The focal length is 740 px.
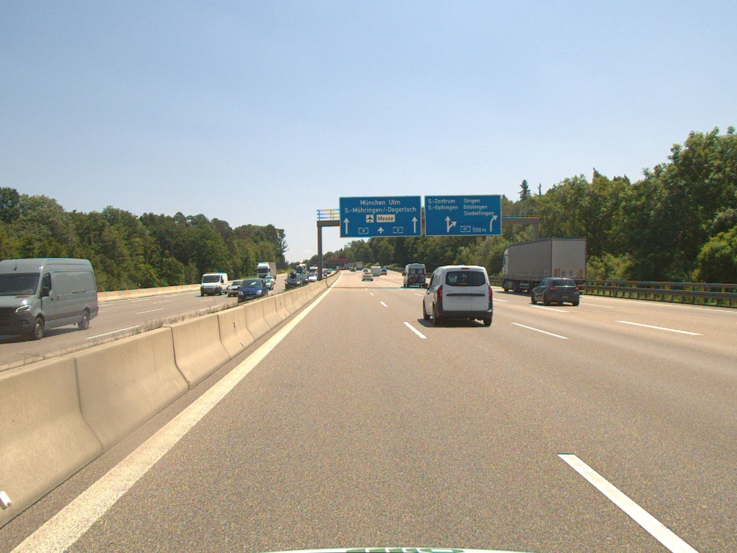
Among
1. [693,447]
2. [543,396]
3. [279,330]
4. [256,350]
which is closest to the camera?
[693,447]

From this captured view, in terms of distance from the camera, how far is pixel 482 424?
766 cm

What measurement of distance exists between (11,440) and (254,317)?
13.0 metres

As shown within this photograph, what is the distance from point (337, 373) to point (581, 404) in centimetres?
399

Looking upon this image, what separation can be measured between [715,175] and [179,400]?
54.5 meters

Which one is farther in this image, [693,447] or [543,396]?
[543,396]

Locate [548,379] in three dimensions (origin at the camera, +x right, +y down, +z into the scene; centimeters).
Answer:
(264, 144, 1093)

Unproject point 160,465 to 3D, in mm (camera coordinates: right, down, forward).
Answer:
(-1651, 1430, 5908)

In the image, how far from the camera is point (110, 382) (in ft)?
23.3

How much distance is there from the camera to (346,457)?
6.21m

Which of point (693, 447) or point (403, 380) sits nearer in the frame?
point (693, 447)

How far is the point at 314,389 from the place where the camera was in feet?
32.7

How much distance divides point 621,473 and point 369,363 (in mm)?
7263

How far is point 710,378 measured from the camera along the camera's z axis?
11.1 m

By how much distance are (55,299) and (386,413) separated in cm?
2030

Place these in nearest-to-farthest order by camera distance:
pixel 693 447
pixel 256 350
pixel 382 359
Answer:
pixel 693 447, pixel 382 359, pixel 256 350

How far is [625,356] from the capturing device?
1399cm

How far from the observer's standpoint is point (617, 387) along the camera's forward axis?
33.5 ft

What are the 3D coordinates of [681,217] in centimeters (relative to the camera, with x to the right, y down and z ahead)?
(2371, -425, 5635)

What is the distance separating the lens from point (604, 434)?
7162 millimetres

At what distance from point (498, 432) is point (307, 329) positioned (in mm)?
13875

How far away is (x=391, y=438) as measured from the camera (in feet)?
23.1

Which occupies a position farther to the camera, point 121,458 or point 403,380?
point 403,380
